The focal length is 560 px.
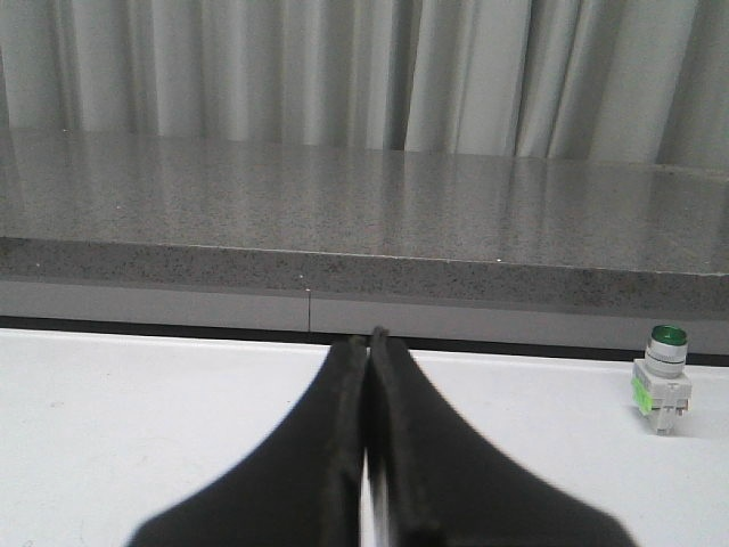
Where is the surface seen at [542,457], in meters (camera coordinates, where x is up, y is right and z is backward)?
(-0.152, 0.129, -0.410)

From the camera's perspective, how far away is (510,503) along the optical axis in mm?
62

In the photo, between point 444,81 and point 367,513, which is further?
point 444,81

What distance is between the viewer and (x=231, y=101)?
43.16 inches

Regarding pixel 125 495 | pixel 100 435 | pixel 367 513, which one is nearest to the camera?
pixel 367 513

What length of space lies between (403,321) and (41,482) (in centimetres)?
32.0

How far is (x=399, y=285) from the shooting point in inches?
20.59

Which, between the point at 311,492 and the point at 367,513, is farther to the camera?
the point at 367,513

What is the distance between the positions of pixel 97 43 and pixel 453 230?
2.822 ft

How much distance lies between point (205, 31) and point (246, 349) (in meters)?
0.779

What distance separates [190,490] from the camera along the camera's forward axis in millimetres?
364

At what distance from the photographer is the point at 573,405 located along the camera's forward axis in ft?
1.555

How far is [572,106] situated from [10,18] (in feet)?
3.517

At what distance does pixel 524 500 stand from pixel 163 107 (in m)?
1.155

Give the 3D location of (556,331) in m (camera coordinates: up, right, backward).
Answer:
(-0.081, 0.187, -0.548)

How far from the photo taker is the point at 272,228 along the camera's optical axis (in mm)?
580

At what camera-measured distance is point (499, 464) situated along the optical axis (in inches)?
2.83

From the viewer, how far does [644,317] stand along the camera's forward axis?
20.84 inches

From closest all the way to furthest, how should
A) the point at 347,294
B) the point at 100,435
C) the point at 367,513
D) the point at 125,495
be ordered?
the point at 367,513, the point at 125,495, the point at 100,435, the point at 347,294

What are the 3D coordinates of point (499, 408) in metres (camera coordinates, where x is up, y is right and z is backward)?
(-0.133, 0.111, -0.464)

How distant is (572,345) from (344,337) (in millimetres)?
225

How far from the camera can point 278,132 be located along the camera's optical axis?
1147mm

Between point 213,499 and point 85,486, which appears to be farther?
point 85,486
